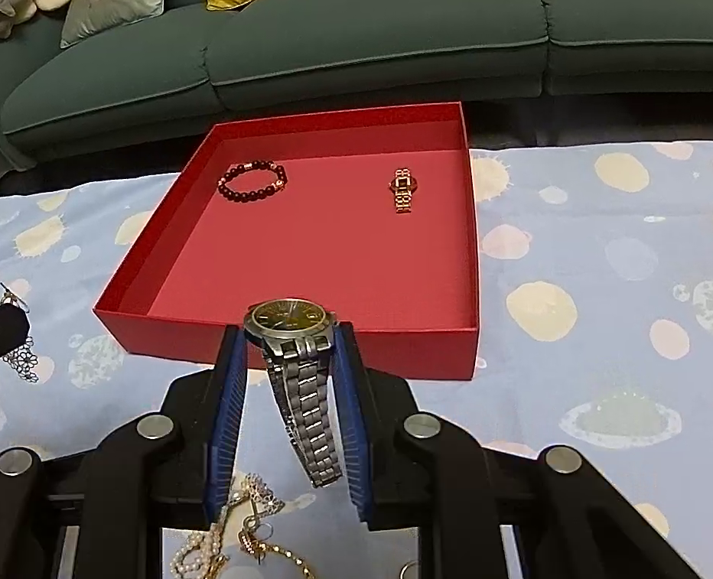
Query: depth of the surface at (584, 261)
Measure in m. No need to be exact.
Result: approximately 0.31 m
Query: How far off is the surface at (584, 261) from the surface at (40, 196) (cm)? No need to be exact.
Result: approximately 62 cm
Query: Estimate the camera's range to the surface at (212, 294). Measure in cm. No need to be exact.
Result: approximately 34 cm
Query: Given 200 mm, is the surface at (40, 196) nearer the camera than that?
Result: no
